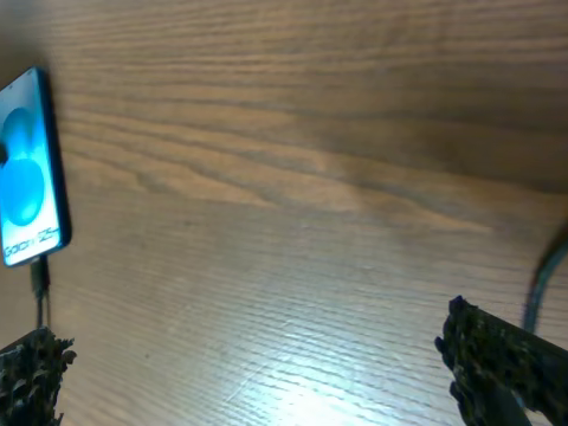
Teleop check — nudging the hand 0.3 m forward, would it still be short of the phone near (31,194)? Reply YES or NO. NO
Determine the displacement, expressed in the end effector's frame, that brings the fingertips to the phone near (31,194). 16.3 cm to the left / 4.2 cm down / 20.6 cm forward
